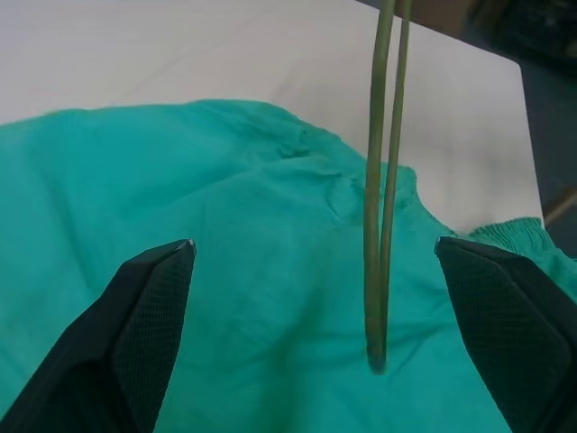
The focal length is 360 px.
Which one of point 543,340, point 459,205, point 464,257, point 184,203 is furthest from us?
point 459,205

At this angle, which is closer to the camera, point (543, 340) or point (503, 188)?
point (543, 340)

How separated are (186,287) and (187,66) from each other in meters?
0.304

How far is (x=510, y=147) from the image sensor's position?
0.390 m

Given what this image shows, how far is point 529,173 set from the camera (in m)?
0.366

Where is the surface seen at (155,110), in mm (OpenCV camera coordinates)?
(-99, -80, 264)

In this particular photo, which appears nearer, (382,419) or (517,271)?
(517,271)

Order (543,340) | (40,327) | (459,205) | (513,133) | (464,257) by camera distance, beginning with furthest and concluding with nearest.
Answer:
1. (513,133)
2. (459,205)
3. (40,327)
4. (464,257)
5. (543,340)

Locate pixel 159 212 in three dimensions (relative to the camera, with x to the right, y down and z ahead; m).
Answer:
(-0.079, -0.004, 0.216)

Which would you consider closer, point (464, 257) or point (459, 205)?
point (464, 257)

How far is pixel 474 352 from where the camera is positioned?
0.275ft

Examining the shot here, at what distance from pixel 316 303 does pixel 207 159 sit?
127mm

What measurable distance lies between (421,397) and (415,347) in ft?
0.080

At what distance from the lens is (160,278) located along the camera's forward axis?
0.078 meters

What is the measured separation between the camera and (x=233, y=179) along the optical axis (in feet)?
0.748

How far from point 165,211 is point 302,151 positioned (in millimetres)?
114

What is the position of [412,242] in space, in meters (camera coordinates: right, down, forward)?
(0.073, 0.014, 0.209)

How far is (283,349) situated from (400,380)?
0.203 ft

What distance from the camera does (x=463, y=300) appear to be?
0.090 metres

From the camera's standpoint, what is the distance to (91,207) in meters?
0.208

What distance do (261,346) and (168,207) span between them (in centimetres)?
10.2

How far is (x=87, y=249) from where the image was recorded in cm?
18.9

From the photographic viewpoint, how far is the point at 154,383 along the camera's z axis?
7.2 cm
